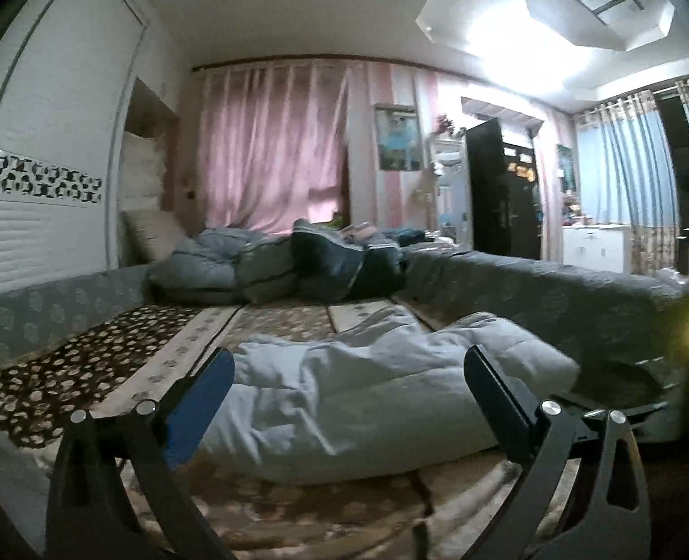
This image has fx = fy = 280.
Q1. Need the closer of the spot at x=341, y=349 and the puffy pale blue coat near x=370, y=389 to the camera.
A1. The puffy pale blue coat near x=370, y=389

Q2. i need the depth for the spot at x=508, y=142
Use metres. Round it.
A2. 2.85 m

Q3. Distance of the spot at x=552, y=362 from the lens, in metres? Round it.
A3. 0.33 m

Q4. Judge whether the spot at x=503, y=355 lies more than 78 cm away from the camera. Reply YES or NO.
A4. NO

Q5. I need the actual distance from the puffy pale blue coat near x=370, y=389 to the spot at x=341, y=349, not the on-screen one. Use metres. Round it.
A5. 0.09 m

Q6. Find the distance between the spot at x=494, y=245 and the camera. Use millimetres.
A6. 2442 mm

